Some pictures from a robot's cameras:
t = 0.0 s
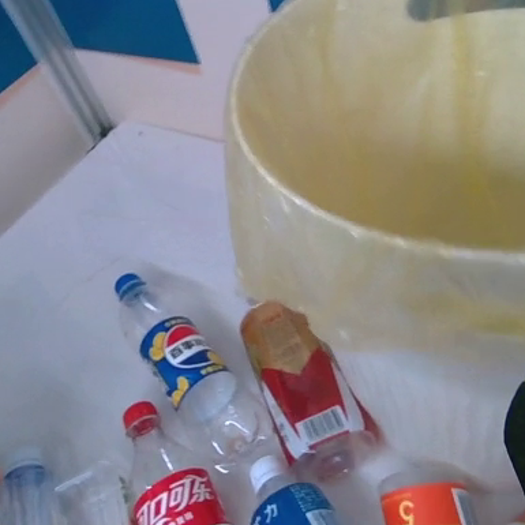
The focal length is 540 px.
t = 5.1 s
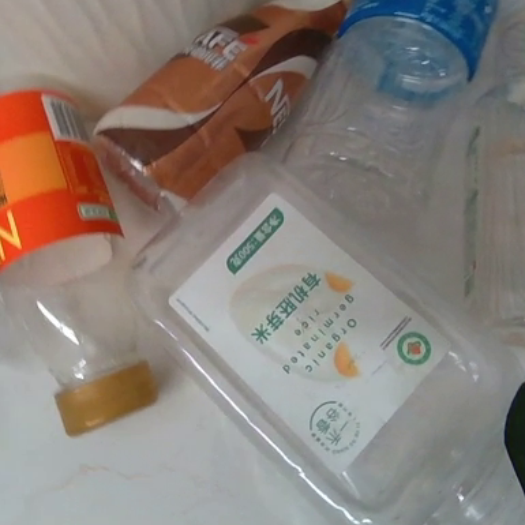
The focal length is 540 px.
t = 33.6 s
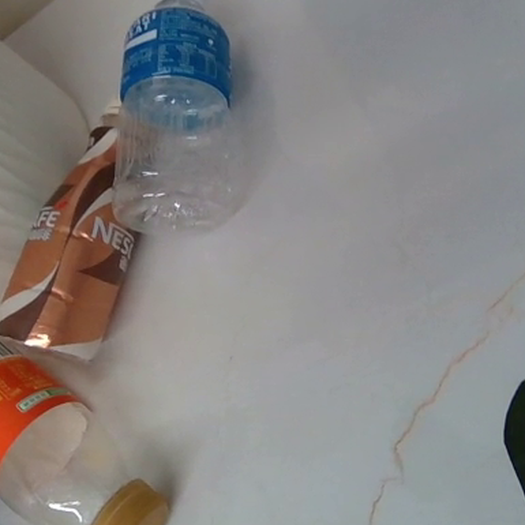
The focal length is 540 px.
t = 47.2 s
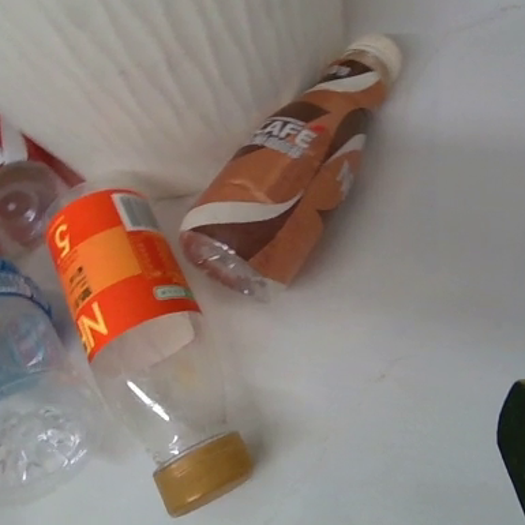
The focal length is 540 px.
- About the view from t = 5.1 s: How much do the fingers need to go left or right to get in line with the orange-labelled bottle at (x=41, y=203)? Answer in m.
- left 0.084 m
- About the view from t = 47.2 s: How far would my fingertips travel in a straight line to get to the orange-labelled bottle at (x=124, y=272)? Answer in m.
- 0.160 m
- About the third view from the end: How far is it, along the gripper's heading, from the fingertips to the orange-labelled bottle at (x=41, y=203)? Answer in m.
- 0.130 m
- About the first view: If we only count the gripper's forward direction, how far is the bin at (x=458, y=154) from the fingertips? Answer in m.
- 0.333 m
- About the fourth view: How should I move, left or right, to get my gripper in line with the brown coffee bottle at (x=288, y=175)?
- right
